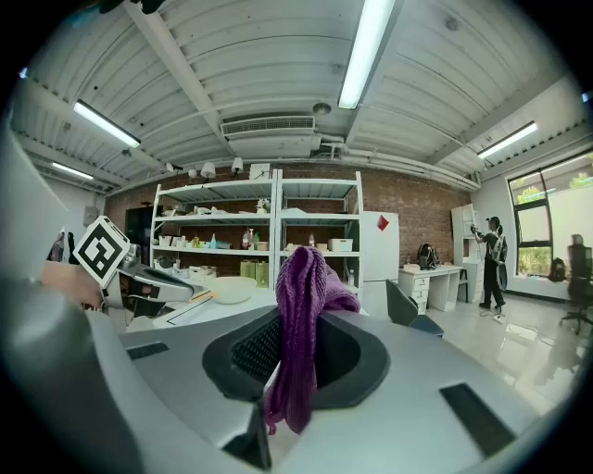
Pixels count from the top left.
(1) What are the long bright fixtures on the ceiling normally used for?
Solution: Lighting the room
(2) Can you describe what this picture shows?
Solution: A wide fisheye view of a bright room with white shelves along a brick wall, a person standing near the windows, and a purple cloth held up close to the camera.
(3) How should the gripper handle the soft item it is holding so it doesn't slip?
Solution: Keep a firm, steady pinch on the bunched fabric and move it slowly so the loose ends don't snag.
(4) How far away does the spot at pixel [354, 227] sit from the point where this was shot (feet)? Round it.
Solution: 6
